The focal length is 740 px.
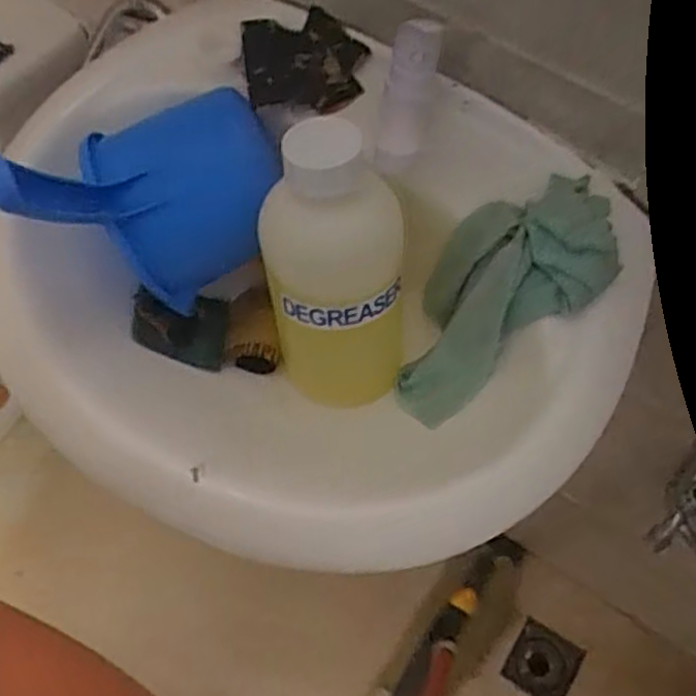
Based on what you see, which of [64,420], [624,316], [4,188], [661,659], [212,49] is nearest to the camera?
[4,188]

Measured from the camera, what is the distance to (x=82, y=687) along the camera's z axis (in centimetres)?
34.9

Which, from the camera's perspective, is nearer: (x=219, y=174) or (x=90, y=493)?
(x=219, y=174)

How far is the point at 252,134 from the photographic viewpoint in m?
0.506

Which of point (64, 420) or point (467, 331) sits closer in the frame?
point (64, 420)

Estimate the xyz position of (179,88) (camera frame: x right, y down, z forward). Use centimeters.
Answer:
(-13.5, -20.8, 59.0)

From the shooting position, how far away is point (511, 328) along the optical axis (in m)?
0.530

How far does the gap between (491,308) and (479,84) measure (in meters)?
0.165

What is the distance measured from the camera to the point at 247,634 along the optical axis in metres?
1.185

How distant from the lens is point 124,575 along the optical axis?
119.5cm

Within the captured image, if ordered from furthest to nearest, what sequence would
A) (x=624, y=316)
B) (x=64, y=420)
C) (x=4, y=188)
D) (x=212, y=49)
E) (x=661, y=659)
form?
(x=661, y=659), (x=212, y=49), (x=624, y=316), (x=64, y=420), (x=4, y=188)

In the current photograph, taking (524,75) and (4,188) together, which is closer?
(4,188)

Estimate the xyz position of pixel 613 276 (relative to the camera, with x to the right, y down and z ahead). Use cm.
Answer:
(18.4, -5.0, 51.1)

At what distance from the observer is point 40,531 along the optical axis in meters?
1.194

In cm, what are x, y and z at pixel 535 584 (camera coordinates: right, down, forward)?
(30.0, 37.9, 118.0)

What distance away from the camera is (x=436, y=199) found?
0.535 meters

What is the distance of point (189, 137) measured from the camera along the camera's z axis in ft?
1.656

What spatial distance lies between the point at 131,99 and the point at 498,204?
0.978 feet

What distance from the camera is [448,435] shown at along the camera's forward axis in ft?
1.741

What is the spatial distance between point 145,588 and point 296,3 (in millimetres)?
944

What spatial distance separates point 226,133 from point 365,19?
16.2 centimetres

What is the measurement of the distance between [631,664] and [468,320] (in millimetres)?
857

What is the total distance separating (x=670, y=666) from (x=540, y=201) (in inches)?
35.99
